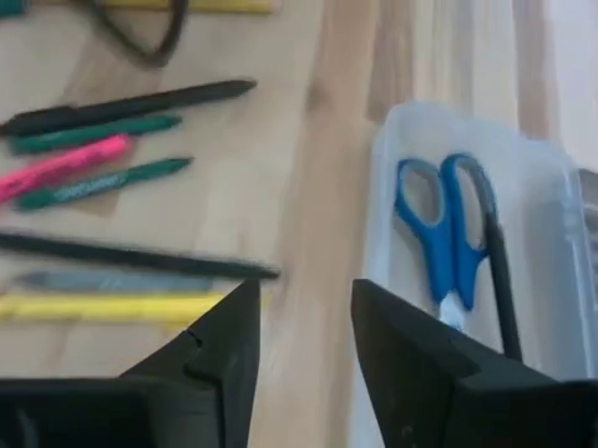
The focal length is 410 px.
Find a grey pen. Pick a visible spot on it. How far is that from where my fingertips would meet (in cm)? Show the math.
Where the fingertips would meet: at (309, 296), depth ≈ 10.9 cm
Grey pen: at (86, 280), depth ≈ 19.1 cm
Forward = object depth − fingertip depth = 19.1 − 10.9 = 8.2 cm
Right of the fingertips ≈ -9.7 cm
Down from the fingertips ≈ 0.7 cm
Total distance = √(forward² + right² + down²) = √(8.2² + (-9.7)² + 0.7²) = 12.7 cm
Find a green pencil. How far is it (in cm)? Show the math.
Position in the image: (64, 138)
Edges: (9, 148), (180, 120)
Apparent span = √((180 − 9)² + (148 − 120)²) = 173 px
Physical span ≈ 8.6 cm
Depth = focal length × physical span / apparent span = 410 × 8.6 / 173 = 20.4 cm
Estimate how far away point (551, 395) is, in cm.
4.1
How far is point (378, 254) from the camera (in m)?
0.204
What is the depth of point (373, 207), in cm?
24.6
